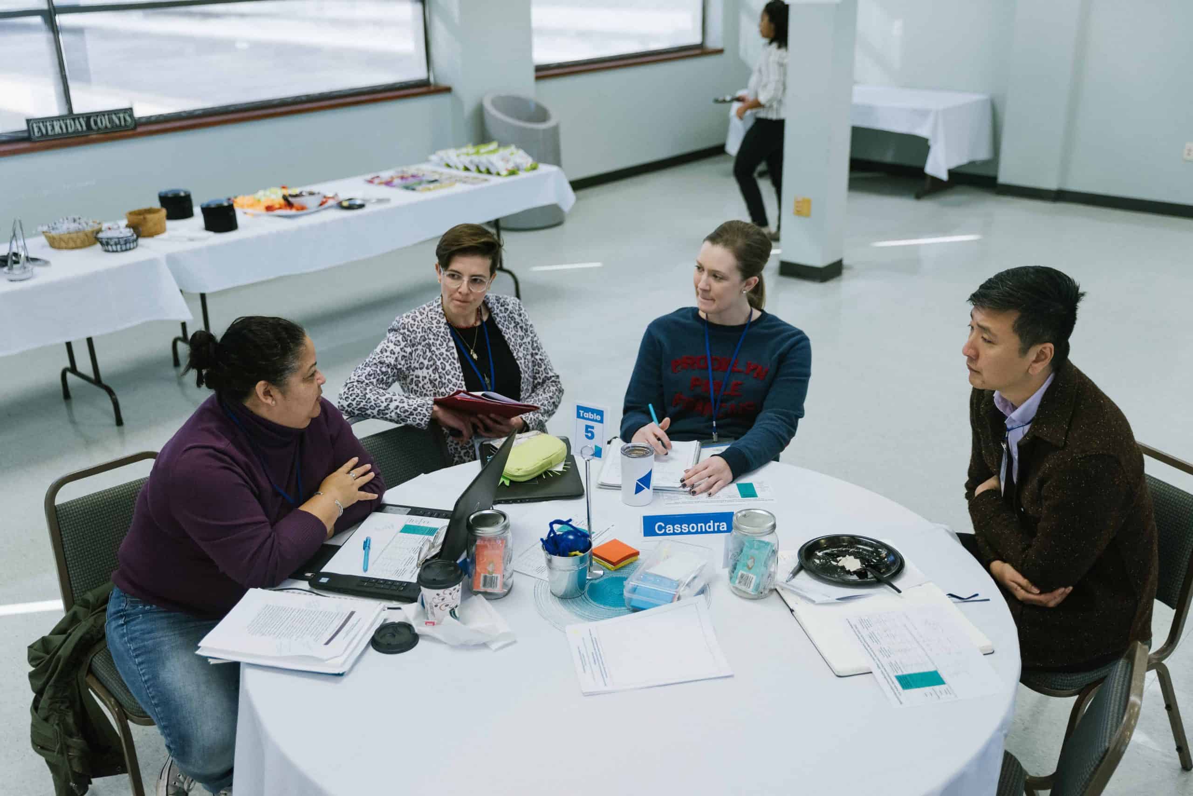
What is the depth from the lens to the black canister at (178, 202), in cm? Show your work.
Edge pixels: (159, 204), (193, 204)
True size across the view ~ 16.8 cm
Size in the image = 193 - 159 = 34 px
Focal length ~ 1020 px
Depth = focal length * true size / size in the image = 1020 * 16.8 / 34 = 504.0 cm
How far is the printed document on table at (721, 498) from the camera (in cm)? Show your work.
Edge pixels: (662, 496), (772, 492)
True size across the view ~ 25.7 cm
Size in the image = sqrt((772 - 662)**2 + (496 - 492)**2) = 110 px
Depth = focal length * true size / size in the image = 1020 * 25.7 / 110 = 238.3 cm
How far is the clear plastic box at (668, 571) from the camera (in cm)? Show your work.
Edge pixels: (624, 584), (712, 559)
True size across the view ~ 18.0 cm
Size in the image = sqrt((712 - 624)**2 + (584 - 559)**2) = 91 px
Depth = focal length * true size / size in the image = 1020 * 18.0 / 91 = 201.8 cm
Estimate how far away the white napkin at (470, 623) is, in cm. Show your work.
Edge pixels: (405, 616), (506, 624)
True size across the view ~ 18.6 cm
Size in the image = sqrt((506 - 405)**2 + (624 - 616)**2) = 101 px
Depth = focal length * true size / size in the image = 1020 * 18.6 / 101 = 187.8 cm
